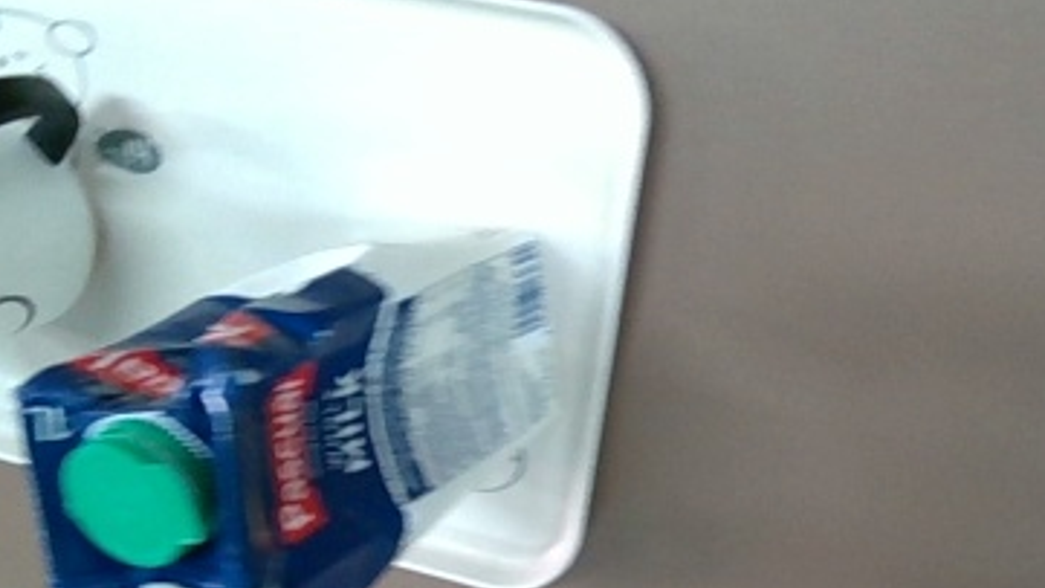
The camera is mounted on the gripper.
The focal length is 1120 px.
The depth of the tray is 40 cm.
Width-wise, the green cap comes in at 3 cm.
